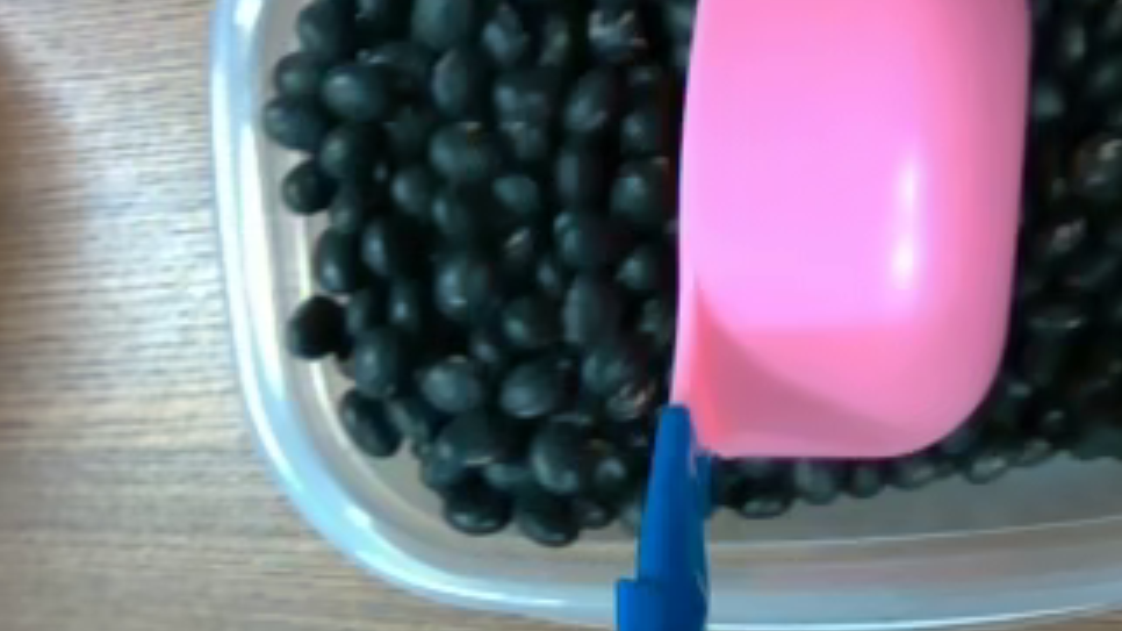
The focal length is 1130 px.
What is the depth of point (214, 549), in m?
0.251
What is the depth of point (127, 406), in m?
0.253
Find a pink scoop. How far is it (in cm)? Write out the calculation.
Location: (865, 8)
Edge pixels: (686, 163), (1020, 179)
Apparent span = sqrt((1020 - 686)**2 + (179 - 163)**2) = 334 px
Real span ~ 3.9 cm
Distance = focal length * real span / apparent span = 1130 * 3.9 / 334 = 13.2 cm
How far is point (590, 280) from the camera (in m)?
0.160
